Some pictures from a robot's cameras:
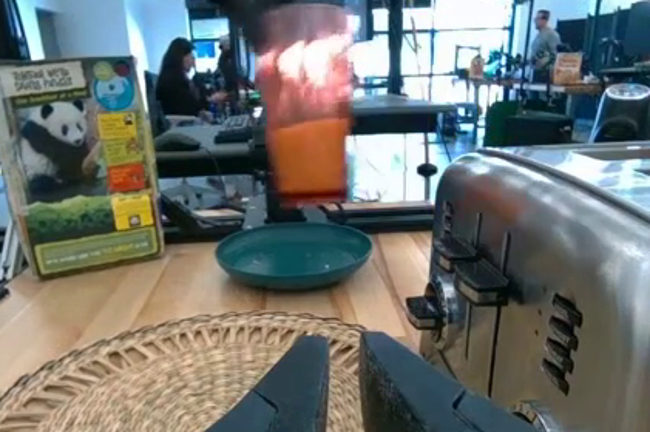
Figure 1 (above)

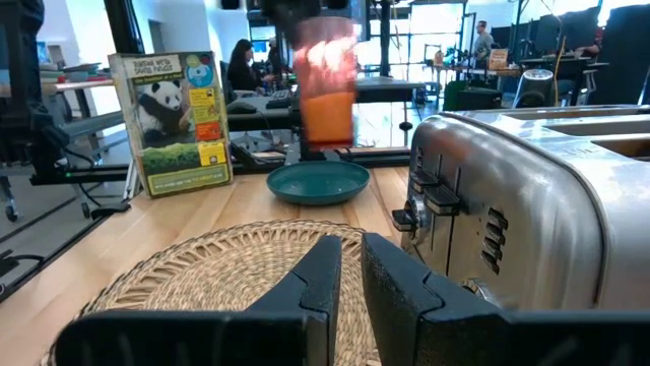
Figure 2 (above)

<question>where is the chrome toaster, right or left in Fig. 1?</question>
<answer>Right</answer>
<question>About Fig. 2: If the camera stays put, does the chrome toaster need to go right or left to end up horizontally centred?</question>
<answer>Left</answer>
